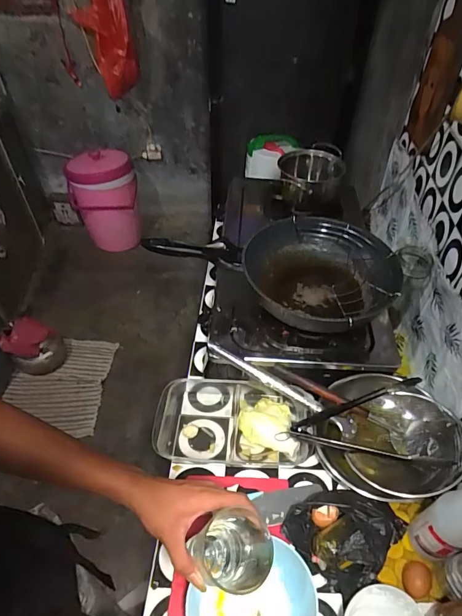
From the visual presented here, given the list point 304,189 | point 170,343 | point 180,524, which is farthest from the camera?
point 170,343

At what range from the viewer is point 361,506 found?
56.8 centimetres

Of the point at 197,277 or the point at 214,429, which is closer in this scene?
the point at 214,429

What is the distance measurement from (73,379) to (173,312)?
22.69 inches

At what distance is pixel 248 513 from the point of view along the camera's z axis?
0.464 metres

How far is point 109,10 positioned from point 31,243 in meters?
1.055

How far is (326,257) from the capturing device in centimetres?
86.6

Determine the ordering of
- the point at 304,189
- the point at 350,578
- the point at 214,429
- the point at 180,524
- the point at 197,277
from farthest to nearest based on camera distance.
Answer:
the point at 197,277
the point at 304,189
the point at 214,429
the point at 350,578
the point at 180,524

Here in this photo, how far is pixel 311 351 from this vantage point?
0.744 metres

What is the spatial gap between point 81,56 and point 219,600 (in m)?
2.366

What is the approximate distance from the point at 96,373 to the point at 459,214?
1.559 meters

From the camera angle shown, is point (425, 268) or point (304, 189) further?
point (304, 189)

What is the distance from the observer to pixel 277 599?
0.507m

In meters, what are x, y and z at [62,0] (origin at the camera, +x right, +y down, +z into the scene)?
(-0.718, -1.321, 1.980)

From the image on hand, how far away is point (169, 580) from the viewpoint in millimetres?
564

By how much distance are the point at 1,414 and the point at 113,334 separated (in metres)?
1.532

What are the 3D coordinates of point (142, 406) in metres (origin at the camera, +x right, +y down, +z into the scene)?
(-0.386, 0.446, 1.733)

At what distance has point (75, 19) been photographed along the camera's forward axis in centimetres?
198.3

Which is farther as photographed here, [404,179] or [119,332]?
[119,332]

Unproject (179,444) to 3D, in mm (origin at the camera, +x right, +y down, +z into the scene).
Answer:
(-96, 261, 722)

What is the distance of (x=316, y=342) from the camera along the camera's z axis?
2.506 feet

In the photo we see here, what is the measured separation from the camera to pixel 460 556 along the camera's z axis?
0.514 metres

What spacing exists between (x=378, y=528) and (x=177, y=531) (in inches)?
12.65
